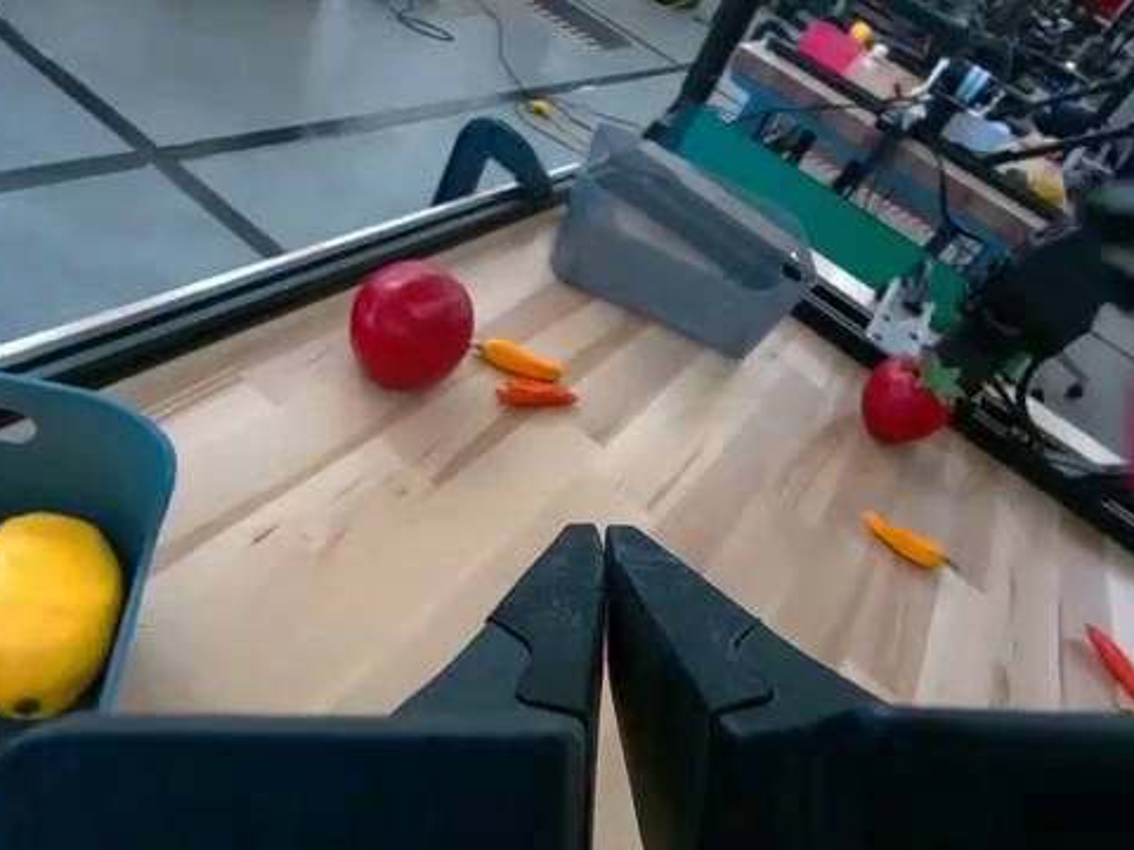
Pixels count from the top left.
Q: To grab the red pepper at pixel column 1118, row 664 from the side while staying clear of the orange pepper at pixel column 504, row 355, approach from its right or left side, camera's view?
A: right
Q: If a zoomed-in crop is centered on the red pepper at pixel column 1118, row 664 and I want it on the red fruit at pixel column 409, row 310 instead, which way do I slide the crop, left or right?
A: left
